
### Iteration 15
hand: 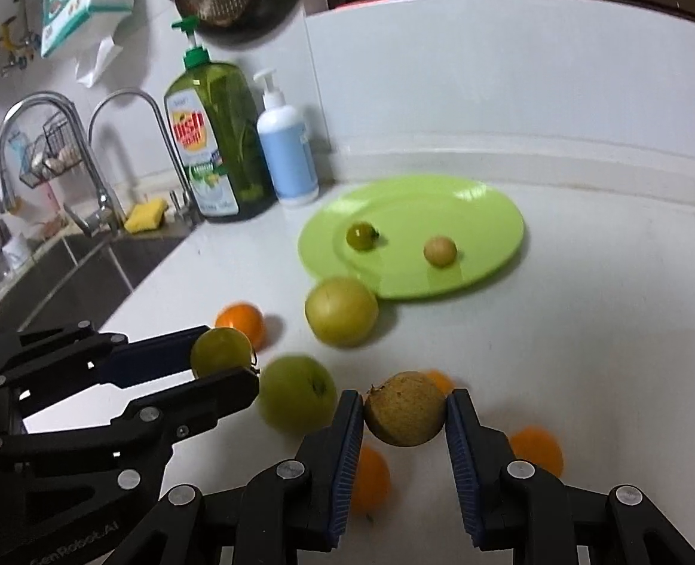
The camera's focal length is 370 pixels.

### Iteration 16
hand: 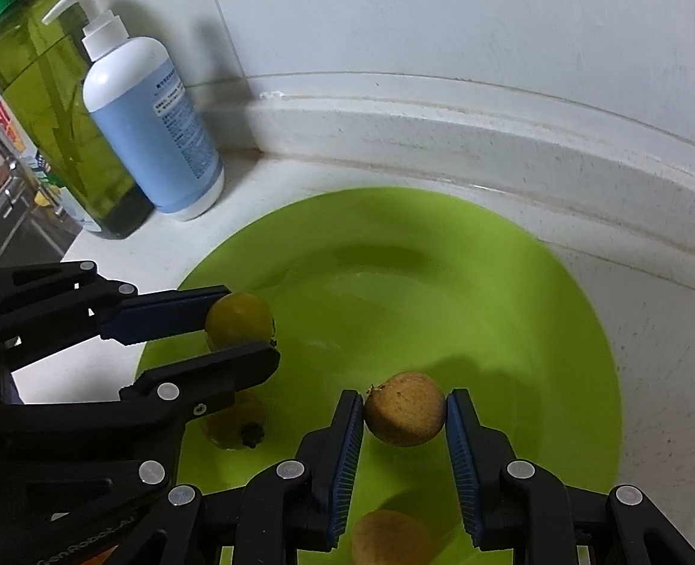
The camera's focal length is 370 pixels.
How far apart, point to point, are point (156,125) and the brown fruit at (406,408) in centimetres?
20.5 centimeters
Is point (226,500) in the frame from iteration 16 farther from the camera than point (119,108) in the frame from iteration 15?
no
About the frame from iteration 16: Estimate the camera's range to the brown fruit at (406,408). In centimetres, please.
10.8 centimeters
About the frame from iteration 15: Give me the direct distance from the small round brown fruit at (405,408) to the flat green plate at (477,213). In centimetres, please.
30.2 centimeters
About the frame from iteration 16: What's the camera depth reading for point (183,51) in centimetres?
22.9 centimeters
